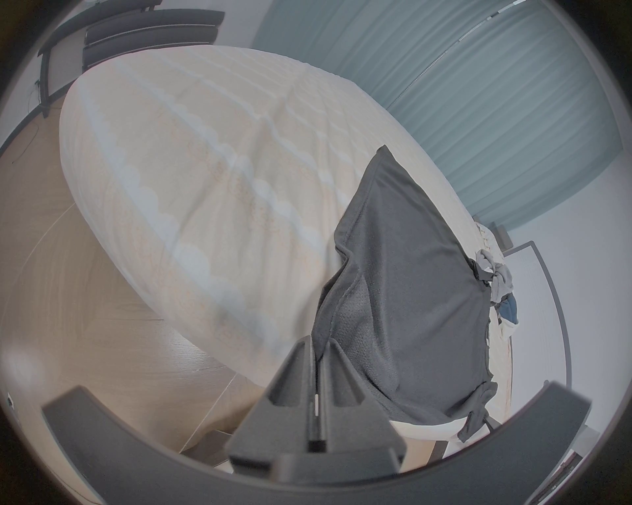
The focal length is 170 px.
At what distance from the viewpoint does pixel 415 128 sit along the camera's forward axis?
1128 millimetres

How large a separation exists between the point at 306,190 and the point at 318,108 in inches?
9.36

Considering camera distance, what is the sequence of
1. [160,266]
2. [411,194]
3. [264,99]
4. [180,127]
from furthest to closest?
[411,194] > [264,99] > [180,127] > [160,266]

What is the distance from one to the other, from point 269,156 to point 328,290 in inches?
5.15

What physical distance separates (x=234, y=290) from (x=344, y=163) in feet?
0.665

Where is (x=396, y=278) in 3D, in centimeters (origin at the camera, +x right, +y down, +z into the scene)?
(8.1, 2.6, 16.1)

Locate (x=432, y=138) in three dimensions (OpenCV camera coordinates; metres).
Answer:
(1.001, -0.980, 1.116)

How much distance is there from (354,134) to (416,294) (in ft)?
0.973

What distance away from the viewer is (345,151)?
0.751 ft

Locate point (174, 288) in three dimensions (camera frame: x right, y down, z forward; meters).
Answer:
(-0.084, 0.022, 0.084)

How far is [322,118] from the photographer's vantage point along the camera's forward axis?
0.243 metres

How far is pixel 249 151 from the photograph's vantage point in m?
0.133

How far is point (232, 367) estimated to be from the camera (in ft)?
0.335

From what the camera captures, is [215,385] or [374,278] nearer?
[374,278]

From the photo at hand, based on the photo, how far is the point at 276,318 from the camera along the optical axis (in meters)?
0.100

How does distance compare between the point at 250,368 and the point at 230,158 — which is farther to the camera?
the point at 230,158

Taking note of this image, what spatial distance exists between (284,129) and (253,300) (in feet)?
0.637

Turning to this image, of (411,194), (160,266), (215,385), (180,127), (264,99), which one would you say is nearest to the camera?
(160,266)

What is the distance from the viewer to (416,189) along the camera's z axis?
0.277 m

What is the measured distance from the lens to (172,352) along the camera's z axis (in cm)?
31.6

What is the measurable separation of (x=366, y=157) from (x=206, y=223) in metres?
0.267

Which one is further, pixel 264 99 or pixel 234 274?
pixel 264 99

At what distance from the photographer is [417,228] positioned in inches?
9.02
